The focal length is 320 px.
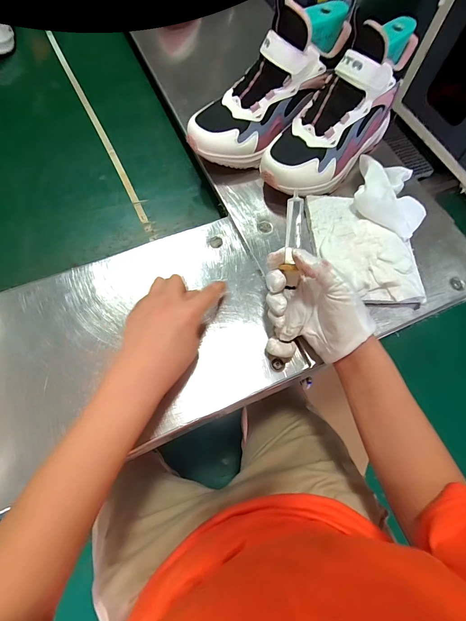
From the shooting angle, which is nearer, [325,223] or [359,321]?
[359,321]

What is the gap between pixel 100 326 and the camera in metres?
0.372

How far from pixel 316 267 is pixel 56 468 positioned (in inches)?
10.88

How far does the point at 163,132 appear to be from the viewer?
1.796 ft

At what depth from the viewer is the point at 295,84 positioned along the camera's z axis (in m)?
0.420

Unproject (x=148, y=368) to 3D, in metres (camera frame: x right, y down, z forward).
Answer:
(-0.077, 0.053, 0.287)

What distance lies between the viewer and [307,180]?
1.375ft

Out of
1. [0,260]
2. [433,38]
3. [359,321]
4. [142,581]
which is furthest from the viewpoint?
[433,38]

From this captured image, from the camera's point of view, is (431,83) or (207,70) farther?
(431,83)

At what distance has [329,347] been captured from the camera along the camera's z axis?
1.071 feet

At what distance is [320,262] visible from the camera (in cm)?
30.0

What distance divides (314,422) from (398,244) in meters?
0.314

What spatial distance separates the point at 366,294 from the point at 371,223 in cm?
10.5

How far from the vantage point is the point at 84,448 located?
0.252m

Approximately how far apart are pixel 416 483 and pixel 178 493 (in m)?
0.359

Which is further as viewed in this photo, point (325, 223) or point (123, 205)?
point (123, 205)

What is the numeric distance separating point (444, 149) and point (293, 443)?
1.594 metres

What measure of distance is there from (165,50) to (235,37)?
0.497 ft

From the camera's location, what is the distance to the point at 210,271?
0.408 metres

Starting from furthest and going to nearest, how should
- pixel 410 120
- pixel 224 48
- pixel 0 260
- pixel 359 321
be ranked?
pixel 410 120, pixel 224 48, pixel 0 260, pixel 359 321

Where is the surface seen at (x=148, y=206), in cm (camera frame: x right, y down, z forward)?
(-13.0, -16.0, 48.6)

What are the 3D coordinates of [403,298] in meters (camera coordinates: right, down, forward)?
(0.208, -0.015, 0.383)

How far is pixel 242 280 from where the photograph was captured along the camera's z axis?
404 mm
